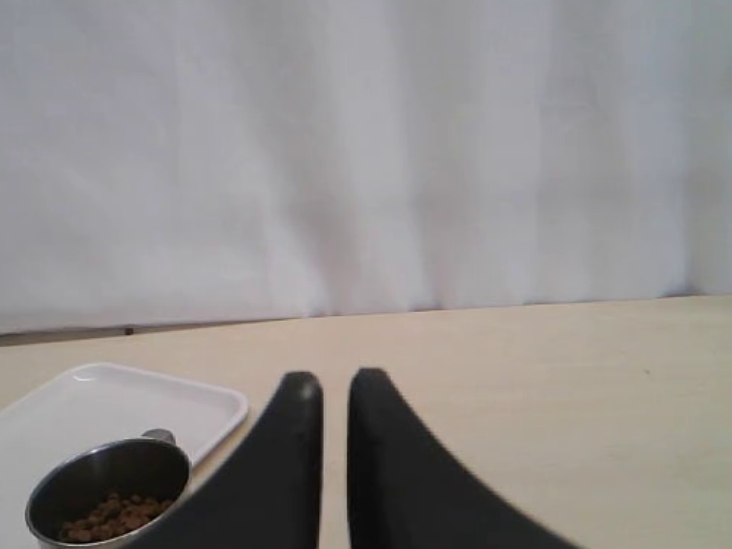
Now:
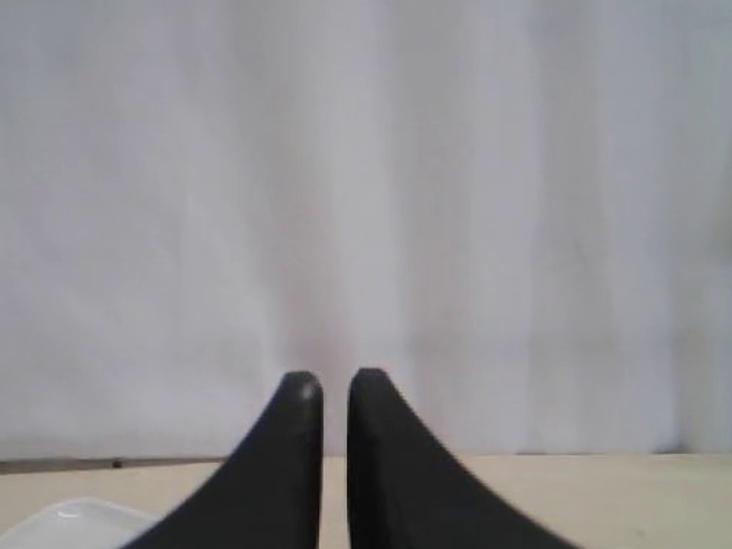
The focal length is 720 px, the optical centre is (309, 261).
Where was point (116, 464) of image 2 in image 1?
[128, 331]
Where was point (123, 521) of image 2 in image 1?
[137, 383]
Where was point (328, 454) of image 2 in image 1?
[336, 314]
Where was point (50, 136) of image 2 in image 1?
out of view
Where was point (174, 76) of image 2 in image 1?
out of view
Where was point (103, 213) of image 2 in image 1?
[87, 75]
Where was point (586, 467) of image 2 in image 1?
[593, 314]
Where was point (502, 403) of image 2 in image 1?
[510, 255]
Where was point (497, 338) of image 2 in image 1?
[504, 190]
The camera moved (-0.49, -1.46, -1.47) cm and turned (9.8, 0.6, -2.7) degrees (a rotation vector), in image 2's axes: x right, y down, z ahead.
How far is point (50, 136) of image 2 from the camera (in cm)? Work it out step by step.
Match in image 1: out of view, so can't triangulate
Estimated depth: about 58.2 cm
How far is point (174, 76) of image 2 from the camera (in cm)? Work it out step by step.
Match in image 1: out of view, so can't triangulate
Estimated depth: about 57.6 cm
